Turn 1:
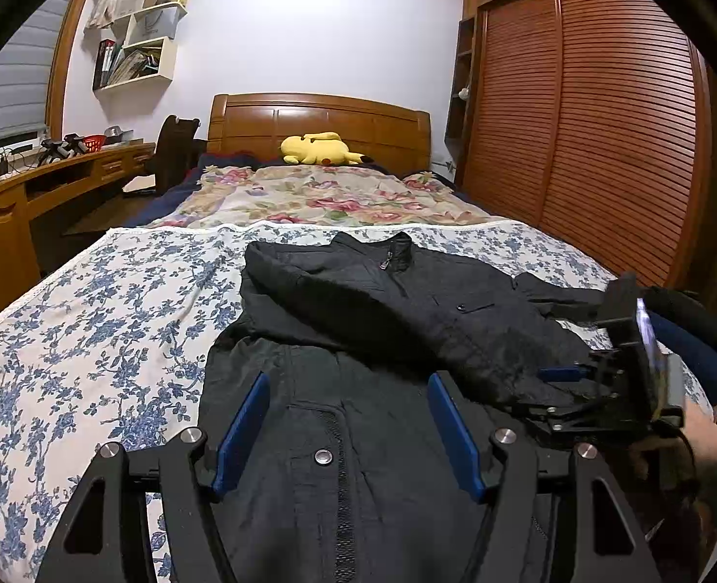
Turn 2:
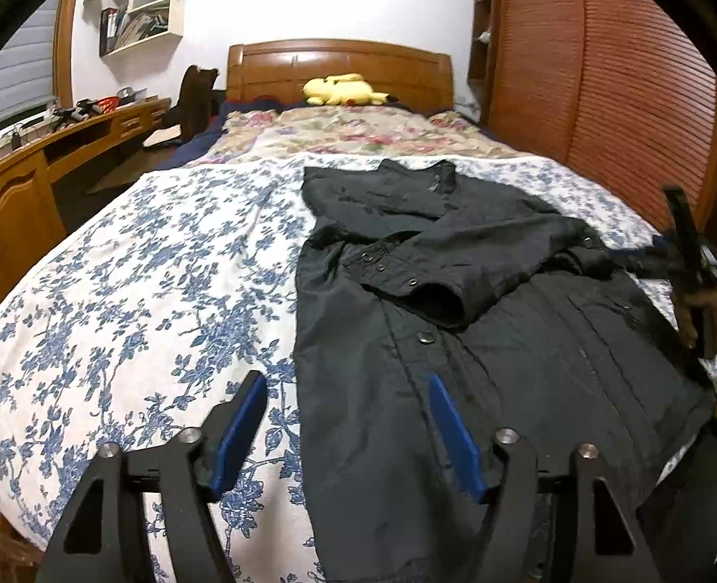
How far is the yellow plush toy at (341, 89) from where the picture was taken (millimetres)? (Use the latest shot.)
1347 millimeters.
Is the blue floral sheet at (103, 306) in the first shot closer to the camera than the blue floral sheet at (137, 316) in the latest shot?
No.
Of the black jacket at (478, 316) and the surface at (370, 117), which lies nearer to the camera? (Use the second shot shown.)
The black jacket at (478, 316).
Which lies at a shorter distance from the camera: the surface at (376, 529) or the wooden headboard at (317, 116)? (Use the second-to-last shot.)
The surface at (376, 529).
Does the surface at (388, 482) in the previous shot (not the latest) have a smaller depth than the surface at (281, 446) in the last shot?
No.
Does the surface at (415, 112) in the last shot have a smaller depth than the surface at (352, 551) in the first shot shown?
No.
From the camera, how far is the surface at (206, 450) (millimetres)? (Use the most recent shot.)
64 millimeters.
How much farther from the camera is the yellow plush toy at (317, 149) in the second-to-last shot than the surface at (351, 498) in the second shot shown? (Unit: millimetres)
1376 millimeters.
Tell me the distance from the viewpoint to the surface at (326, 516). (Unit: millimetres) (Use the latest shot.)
106 millimeters.
